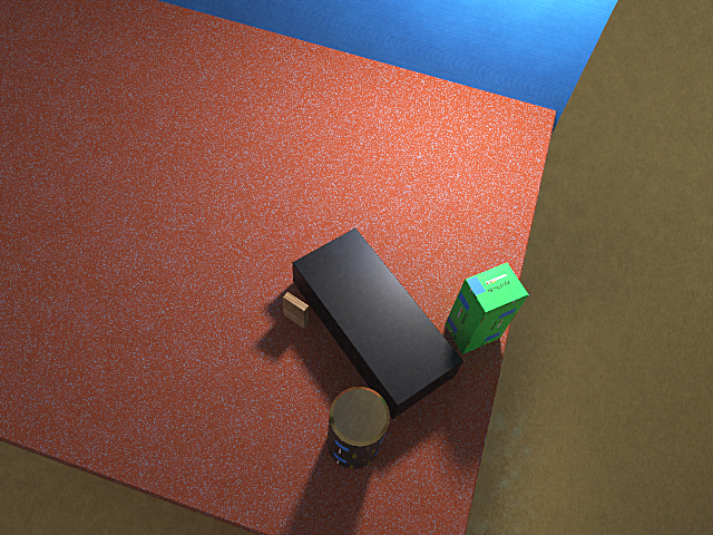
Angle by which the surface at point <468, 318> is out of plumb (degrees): 0
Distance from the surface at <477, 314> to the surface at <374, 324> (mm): 132
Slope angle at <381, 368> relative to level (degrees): 0
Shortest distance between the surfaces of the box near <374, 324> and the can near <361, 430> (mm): 26
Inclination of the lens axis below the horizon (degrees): 60
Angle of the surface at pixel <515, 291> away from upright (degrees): 90
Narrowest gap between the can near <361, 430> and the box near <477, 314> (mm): 159
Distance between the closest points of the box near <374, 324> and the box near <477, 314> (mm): 28
